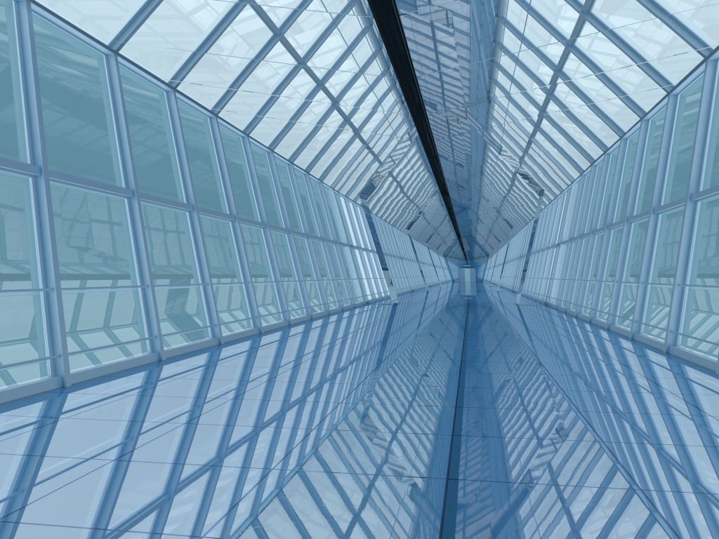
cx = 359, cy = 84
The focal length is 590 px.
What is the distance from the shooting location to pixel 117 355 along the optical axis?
3375cm

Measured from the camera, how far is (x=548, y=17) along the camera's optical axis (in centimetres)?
676

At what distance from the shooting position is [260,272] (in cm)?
2894

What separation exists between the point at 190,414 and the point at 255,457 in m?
1.41

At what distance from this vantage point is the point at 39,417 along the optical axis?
4715 mm

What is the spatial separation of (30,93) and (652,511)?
7.17 m

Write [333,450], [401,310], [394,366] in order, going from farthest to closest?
[401,310] → [394,366] → [333,450]

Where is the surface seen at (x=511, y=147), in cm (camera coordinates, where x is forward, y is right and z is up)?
(1367, 350, -144)

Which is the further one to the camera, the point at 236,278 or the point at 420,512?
the point at 236,278

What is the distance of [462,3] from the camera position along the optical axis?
598 cm

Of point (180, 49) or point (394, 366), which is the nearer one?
point (394, 366)

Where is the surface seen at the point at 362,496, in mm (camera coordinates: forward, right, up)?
(3034, 16, -2105)

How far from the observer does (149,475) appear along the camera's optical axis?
3.36 metres

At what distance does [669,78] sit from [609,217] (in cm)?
561

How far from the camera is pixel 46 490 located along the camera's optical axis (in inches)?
123

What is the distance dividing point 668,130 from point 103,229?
1374 inches

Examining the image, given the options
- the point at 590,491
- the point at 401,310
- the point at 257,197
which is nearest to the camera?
the point at 590,491

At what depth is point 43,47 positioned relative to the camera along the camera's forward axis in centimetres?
4666

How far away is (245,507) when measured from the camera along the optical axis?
2.89 metres

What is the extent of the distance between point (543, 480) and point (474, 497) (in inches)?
19.9

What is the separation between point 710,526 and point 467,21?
4.62m

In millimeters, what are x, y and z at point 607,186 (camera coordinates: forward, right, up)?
(28694, 11946, -4925)

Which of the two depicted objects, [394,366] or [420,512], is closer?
[420,512]
